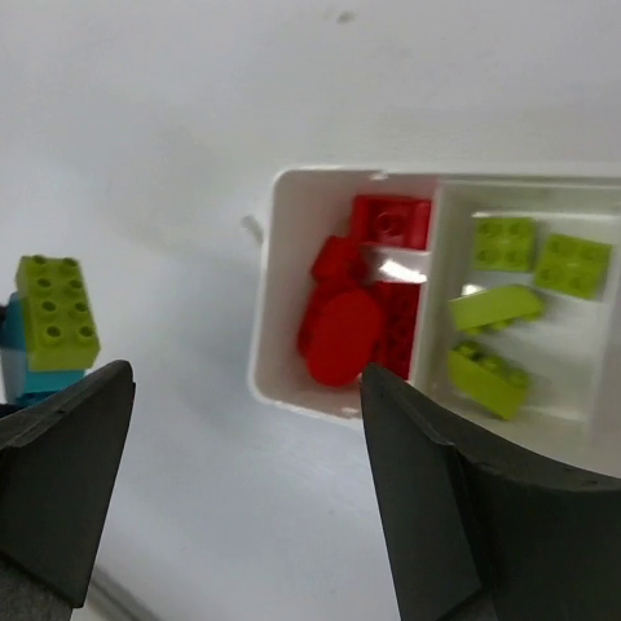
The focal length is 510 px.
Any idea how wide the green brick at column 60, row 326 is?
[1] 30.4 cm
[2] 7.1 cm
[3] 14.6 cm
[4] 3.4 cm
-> [4] 3.4 cm
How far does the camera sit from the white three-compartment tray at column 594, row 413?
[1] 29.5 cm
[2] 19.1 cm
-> [1] 29.5 cm
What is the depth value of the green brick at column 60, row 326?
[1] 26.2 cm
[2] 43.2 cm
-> [1] 26.2 cm
